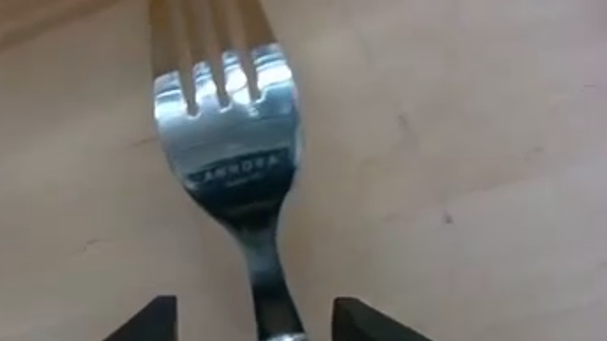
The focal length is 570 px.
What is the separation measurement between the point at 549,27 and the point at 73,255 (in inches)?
4.50

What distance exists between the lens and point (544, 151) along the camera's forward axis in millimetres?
131

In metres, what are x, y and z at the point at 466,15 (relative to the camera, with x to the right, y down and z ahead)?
(0.034, -0.033, 0.133)

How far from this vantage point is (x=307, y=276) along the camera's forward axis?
0.125 meters

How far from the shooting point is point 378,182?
128 mm

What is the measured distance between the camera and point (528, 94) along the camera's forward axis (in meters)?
0.132

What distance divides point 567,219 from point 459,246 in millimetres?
23

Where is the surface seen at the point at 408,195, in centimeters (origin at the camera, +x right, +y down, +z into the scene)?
(2.2, 0.6, 12.8)

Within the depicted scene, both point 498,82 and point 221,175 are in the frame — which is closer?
point 221,175

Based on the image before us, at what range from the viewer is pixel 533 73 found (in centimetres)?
13.2

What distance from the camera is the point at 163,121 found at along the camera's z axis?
0.105 m

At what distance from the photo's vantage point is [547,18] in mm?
134

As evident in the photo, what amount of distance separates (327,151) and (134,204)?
4.4 cm

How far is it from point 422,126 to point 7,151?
0.093 metres

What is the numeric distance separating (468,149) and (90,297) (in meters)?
0.089

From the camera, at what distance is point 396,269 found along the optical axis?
12.7 centimetres

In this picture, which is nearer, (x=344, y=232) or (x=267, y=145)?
(x=267, y=145)

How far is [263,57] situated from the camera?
4.36 inches

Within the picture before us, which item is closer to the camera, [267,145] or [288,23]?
[267,145]

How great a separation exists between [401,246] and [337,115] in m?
0.031

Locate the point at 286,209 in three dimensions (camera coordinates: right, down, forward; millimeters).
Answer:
(-4, 9, 127)
